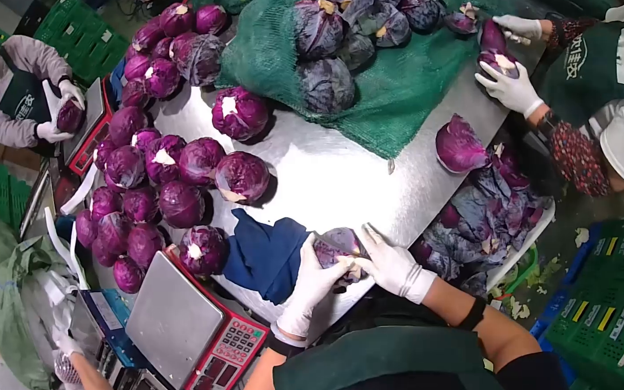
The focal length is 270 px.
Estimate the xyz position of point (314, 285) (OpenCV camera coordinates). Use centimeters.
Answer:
(0.3, 14.9, 43.2)

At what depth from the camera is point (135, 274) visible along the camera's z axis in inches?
23.85

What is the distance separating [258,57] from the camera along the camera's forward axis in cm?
47.9

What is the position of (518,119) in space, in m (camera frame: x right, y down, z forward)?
(0.709, -0.254, 0.714)

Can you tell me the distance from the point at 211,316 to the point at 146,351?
27.2cm

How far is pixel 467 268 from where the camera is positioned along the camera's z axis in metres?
0.69

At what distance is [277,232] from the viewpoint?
1.908 ft

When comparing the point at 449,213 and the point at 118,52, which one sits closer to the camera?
the point at 449,213

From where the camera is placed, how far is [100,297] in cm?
59.7

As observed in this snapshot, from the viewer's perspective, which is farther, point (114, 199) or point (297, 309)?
point (114, 199)

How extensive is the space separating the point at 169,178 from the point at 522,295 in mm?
1646

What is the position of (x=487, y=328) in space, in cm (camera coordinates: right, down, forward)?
(25.2, 19.9, 30.3)

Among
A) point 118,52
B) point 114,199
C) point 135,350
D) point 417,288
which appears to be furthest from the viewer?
point 118,52

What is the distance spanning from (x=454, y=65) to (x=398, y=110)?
19.3 centimetres

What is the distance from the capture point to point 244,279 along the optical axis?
0.56 metres

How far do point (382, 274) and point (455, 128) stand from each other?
1.229 feet

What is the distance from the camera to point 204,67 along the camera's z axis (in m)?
0.60

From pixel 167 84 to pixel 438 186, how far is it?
0.78 metres

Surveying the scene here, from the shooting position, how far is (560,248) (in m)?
1.06

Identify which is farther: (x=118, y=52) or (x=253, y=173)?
(x=118, y=52)

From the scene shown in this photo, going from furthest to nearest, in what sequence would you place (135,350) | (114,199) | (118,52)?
(118,52)
(114,199)
(135,350)

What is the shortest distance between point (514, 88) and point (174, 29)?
36.90 inches

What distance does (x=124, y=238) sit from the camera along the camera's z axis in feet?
1.94
